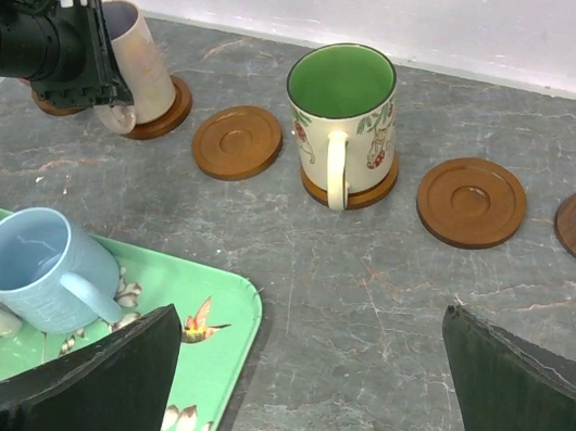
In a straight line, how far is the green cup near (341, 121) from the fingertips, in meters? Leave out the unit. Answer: 0.294
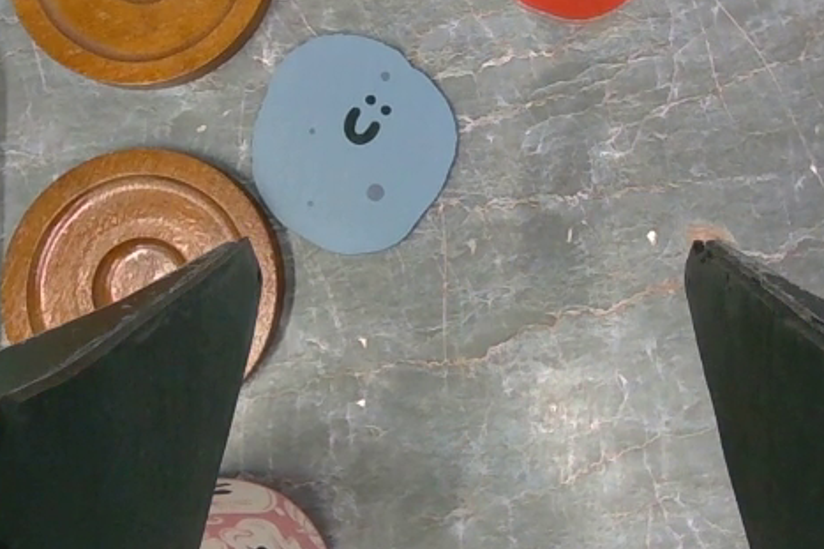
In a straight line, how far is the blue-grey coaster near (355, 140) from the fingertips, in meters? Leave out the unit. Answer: 0.170
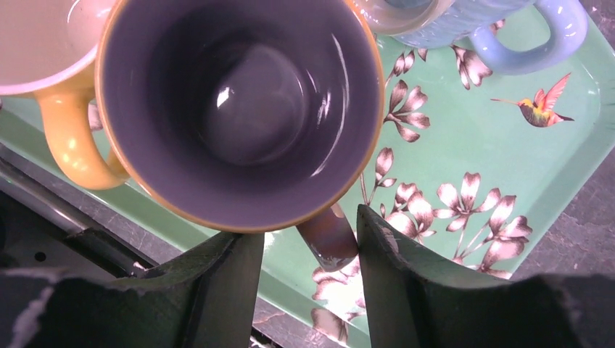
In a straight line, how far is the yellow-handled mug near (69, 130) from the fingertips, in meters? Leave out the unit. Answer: 0.098
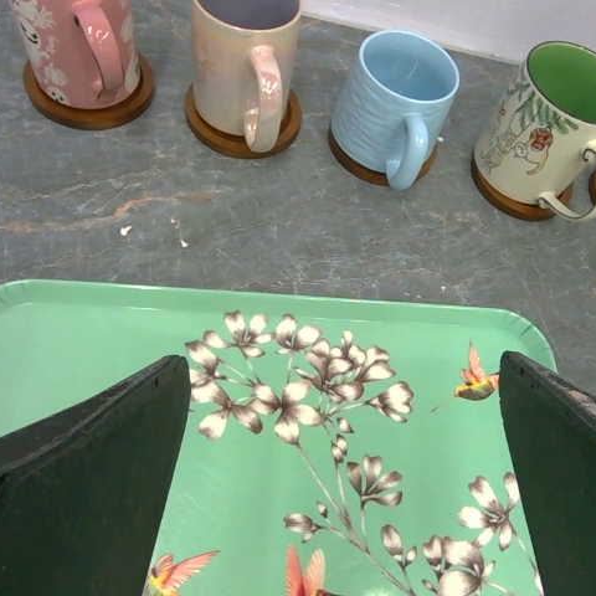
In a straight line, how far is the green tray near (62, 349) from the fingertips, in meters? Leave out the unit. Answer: 0.304
